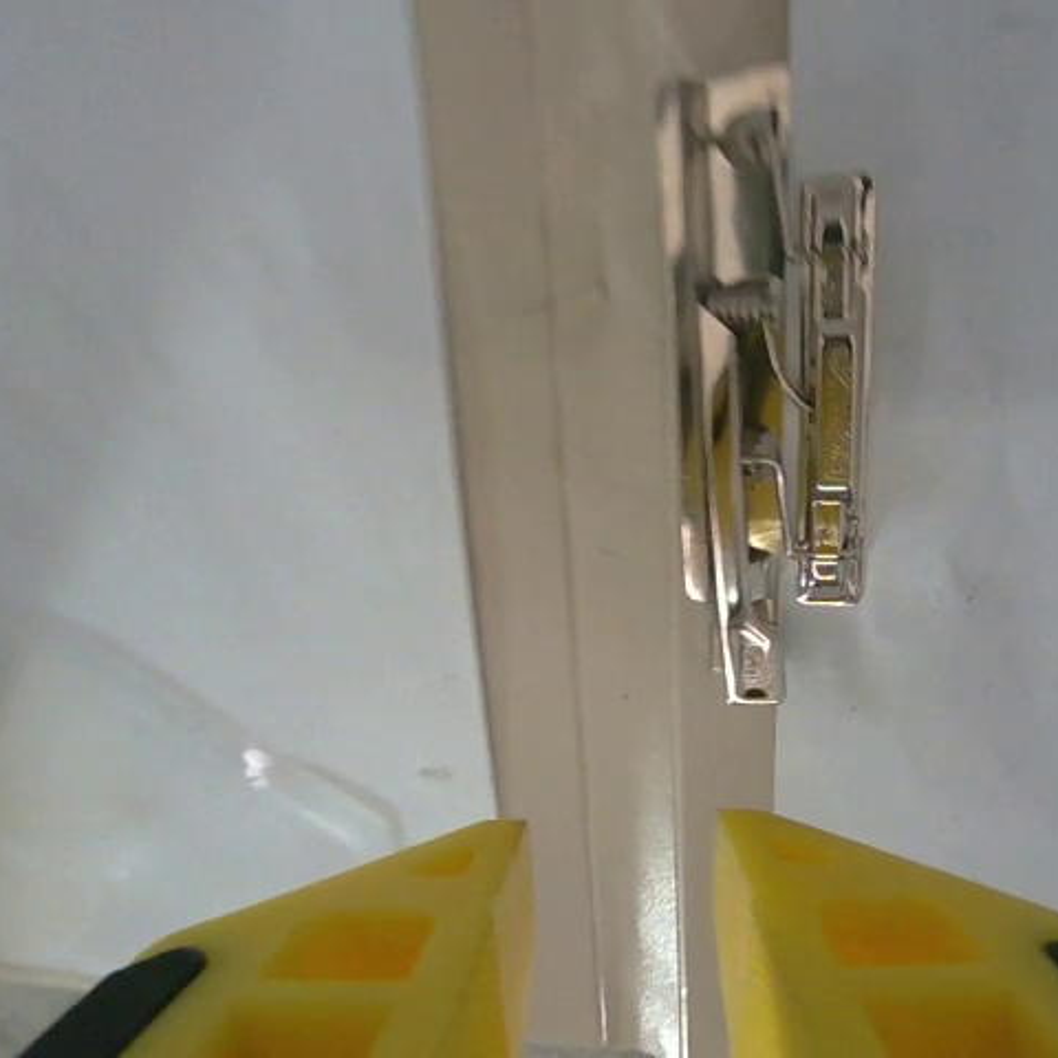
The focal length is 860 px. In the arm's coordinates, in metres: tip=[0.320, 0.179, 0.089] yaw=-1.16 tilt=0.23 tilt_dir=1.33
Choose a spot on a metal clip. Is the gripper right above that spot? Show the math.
Metal clip: at (735, 243)
Spot straight below the gripper: (690, 603)
Gap right in the image ≈ 0.007 m
Gap up in the image ≈ 0.064 m
Image right, in the arm's axes = (cos(yaw), sin(yaw)) = (cos(-1.16), sin(-1.16)) = (0.399, -0.917)
Image up, in the arm's axes = (-sin(yaw), cos(yaw)) = (0.917, 0.399)
Move = gap right × image right + gap up × image up = 0.007 × (0.399, -0.917) + 0.064 × (0.917, 0.399) = (0.061, 0.019) m
Goal = tip + move = (0.320, 0.179) + (0.061, 0.019) = (0.381, 0.198) m
Distance to move = √(0.061² + 0.019²) = 0.064 m
Lined up (within 0.02 m)? 0.064 ≥ 0.02, so no
